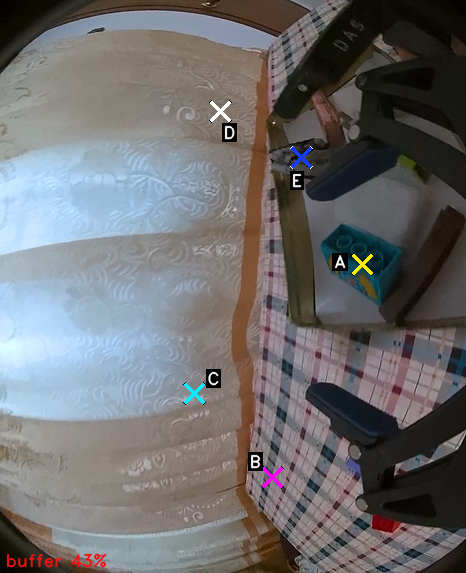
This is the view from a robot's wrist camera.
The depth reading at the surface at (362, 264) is 5.6 inches.
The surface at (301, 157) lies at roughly 7.4 inches from the camera.
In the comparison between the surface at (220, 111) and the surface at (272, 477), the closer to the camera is the surface at (220, 111).
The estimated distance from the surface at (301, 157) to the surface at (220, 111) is 8.3 inches.
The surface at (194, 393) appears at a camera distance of 12.5 inches.
